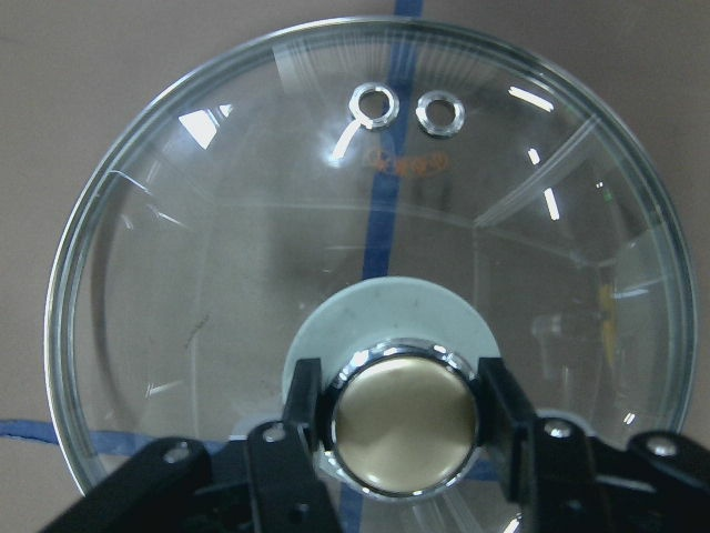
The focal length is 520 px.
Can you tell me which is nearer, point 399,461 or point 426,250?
point 399,461

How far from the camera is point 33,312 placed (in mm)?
216

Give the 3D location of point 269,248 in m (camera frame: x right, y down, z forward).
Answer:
(-0.038, -0.007, 0.206)

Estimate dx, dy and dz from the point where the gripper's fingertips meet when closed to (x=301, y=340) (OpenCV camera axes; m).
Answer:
(-0.031, -0.015, 0.001)

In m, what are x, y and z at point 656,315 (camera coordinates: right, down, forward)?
(0.119, 0.021, 0.212)

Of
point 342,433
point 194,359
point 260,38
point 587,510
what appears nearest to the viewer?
point 587,510

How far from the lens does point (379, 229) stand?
205mm

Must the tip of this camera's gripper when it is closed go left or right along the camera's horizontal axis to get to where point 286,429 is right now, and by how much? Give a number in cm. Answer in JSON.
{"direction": "left", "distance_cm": 2.8}

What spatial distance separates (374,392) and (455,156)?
10.4 centimetres

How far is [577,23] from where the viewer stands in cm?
20.2

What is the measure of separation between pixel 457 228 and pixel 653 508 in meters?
0.126

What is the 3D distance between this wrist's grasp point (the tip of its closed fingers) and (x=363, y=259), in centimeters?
6.4

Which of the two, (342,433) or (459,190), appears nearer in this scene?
(342,433)

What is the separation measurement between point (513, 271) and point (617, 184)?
51 mm

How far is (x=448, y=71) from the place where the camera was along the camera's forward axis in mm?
191

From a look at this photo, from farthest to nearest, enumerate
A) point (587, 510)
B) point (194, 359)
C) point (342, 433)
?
point (194, 359), point (342, 433), point (587, 510)

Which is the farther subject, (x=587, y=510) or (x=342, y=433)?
(x=342, y=433)

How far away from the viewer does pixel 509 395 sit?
0.417ft

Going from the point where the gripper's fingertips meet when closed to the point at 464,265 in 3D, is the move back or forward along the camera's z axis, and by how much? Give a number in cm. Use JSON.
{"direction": "forward", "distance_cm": 5.0}

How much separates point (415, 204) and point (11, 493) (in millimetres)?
219

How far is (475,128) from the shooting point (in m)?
0.196

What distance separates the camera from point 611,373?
0.218m

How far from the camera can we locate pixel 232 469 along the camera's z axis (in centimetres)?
10.5

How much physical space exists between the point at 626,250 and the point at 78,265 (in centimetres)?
21.6

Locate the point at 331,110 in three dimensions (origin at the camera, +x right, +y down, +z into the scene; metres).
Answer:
(-0.012, -0.058, 0.194)

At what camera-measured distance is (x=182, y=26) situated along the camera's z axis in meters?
0.198

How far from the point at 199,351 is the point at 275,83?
0.365ft
